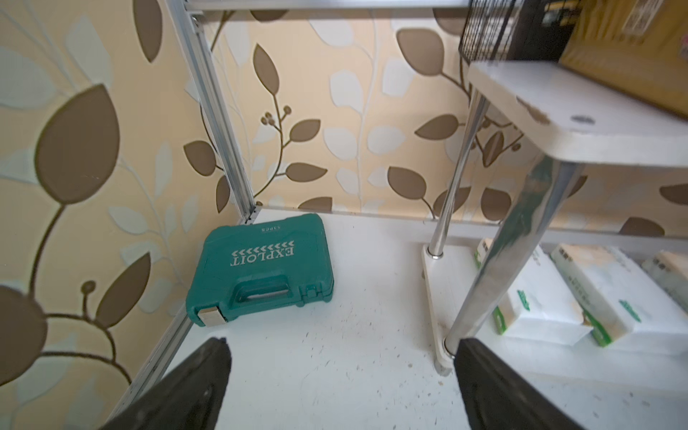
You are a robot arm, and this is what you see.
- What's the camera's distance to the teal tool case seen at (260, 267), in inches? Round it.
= 17
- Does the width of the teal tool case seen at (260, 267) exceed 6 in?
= Yep
